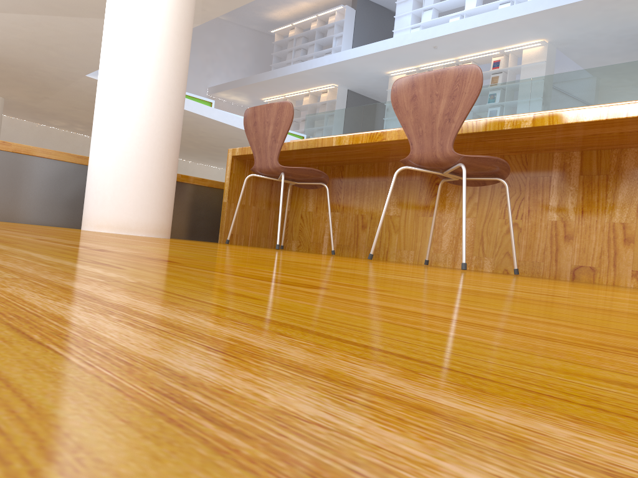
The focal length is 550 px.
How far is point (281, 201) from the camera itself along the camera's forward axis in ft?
8.38

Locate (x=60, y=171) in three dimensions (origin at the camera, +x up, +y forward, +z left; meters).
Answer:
(0.37, 3.01, 1.41)

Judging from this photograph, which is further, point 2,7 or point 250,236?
point 2,7

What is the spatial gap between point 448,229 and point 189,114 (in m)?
8.79

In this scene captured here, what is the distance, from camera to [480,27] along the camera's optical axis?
959cm

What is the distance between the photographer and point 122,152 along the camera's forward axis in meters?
2.60

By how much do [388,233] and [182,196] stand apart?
136 centimetres

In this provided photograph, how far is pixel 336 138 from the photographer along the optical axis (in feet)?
9.16

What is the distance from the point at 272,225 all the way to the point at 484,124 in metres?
1.85

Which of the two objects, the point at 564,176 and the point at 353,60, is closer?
the point at 564,176

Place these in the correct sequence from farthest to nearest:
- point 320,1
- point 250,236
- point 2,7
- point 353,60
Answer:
point 320,1, point 353,60, point 2,7, point 250,236

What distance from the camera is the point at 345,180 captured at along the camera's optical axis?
335cm

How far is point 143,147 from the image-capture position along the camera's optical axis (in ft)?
8.63

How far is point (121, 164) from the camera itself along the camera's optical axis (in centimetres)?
260

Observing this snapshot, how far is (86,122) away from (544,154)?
11965 mm

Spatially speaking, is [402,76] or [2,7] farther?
[402,76]

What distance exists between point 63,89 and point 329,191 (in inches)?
337

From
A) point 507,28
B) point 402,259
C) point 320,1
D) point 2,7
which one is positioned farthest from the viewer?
point 320,1

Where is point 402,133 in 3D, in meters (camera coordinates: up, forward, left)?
(0.47, 2.48, -0.37)

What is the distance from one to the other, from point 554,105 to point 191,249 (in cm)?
881

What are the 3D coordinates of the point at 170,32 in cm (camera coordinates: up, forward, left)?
(100, 268, 72)

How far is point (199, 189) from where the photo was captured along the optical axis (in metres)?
3.61

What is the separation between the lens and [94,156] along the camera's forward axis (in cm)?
265
